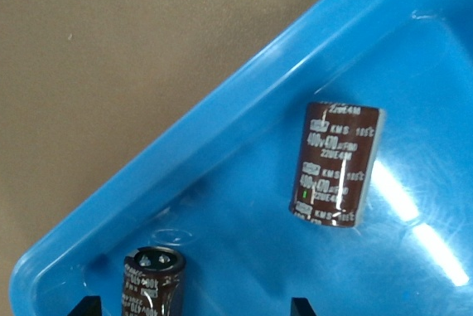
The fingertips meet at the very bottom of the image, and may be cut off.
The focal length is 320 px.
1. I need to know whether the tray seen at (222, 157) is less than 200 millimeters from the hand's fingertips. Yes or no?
Yes
